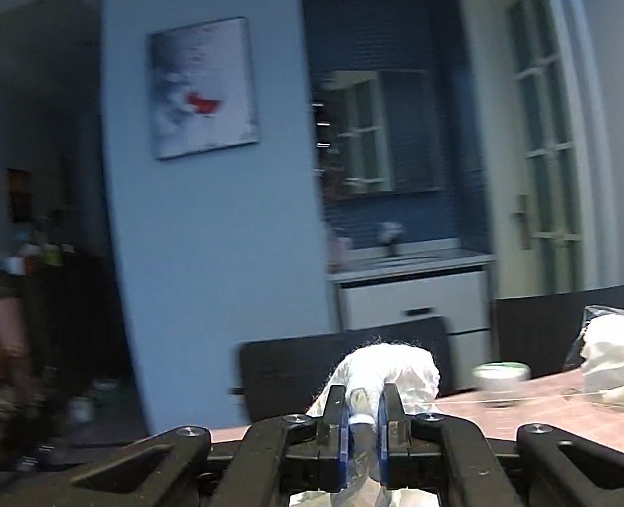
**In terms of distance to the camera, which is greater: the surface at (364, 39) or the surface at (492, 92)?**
The surface at (364, 39).

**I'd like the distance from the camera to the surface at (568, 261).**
5.6 ft.

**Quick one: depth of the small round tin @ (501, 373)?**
1.0 ft.

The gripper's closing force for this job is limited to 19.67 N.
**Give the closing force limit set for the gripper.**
19.67 N

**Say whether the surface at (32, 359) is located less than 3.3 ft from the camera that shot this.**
No.

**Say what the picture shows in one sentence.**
A dark gripper holds a white, soft-looking item at a pinkish table, with a blue wall and a washbasin area in the background.

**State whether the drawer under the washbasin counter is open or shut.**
The drawer is shut.

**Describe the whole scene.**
A dark two-jawed gripper holds something white and fluffy-looking, partly see-through near the jaws, over a pinkish table with dark chairs behind it. A small round container with a pale lid and a clear bag with white contents are on the right side of the table. In the background are a blue wall with a picture, a washbasin area with a mirror, and a paned door.

